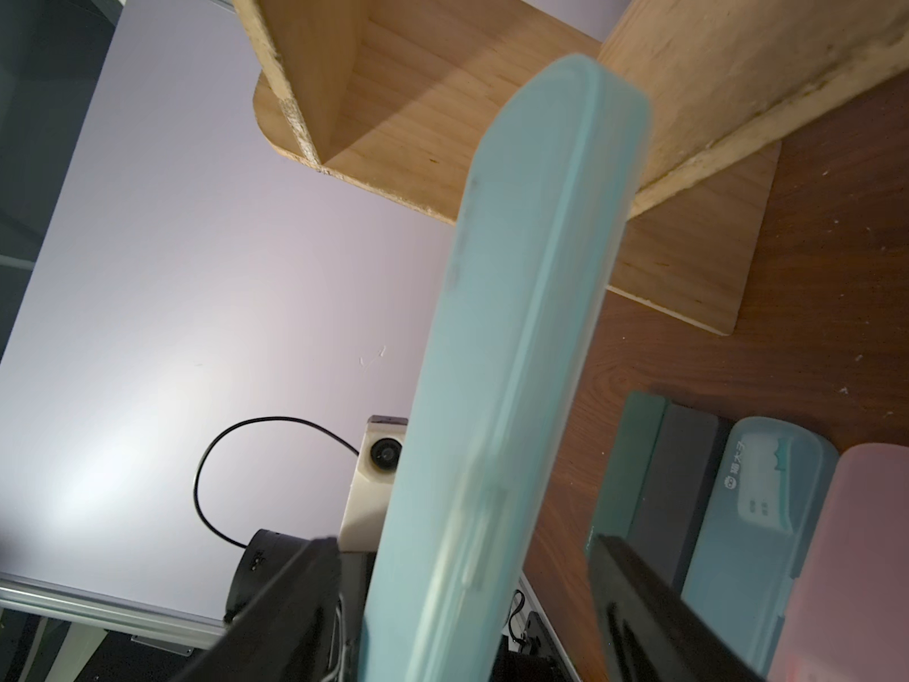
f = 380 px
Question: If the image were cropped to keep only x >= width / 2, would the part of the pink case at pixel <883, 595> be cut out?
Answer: no

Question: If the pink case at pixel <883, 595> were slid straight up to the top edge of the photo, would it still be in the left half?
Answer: no

